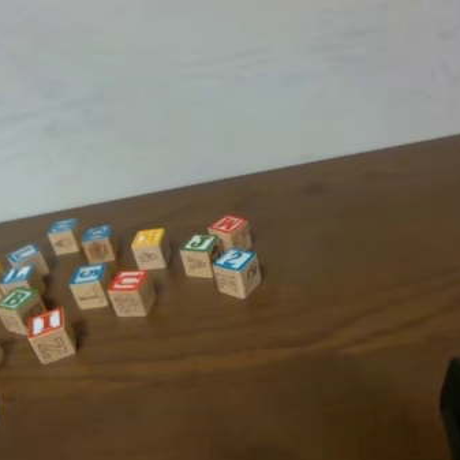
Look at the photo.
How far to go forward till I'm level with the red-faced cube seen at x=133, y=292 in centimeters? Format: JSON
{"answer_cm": 25.5}
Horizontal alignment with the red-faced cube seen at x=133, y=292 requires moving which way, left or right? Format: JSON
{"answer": "left"}
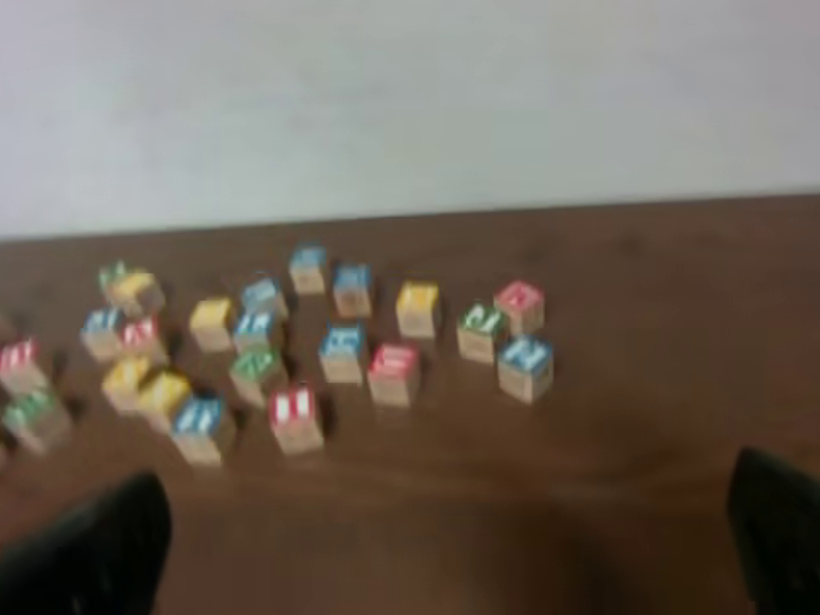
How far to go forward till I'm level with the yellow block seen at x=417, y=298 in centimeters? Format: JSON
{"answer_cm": 34.3}
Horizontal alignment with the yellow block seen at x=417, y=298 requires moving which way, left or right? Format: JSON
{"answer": "left"}
